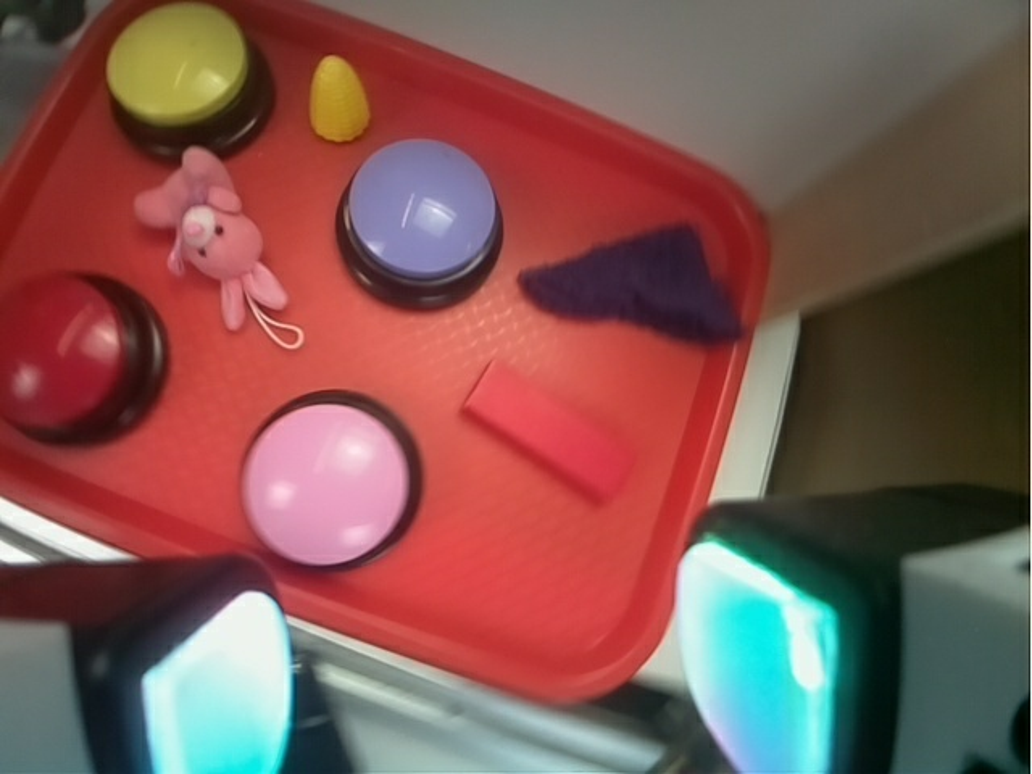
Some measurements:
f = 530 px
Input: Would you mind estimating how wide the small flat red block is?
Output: 33 millimetres
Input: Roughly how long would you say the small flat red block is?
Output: 94 millimetres
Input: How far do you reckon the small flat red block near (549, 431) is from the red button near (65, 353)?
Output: 231 millimetres
